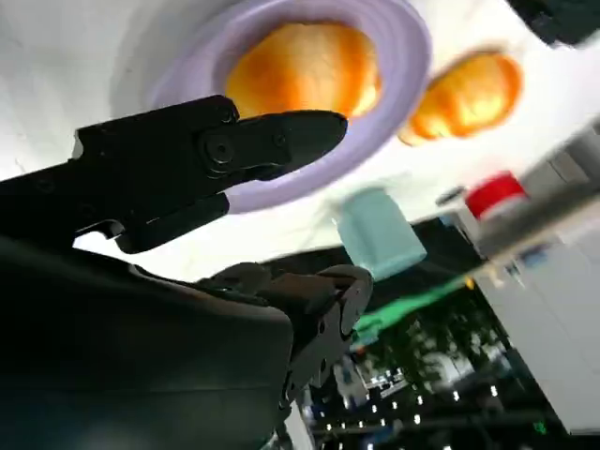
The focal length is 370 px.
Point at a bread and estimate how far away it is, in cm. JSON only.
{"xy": [305, 66], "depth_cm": 18.5}
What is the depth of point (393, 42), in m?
0.23
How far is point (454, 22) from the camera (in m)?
0.25
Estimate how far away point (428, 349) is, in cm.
384.6
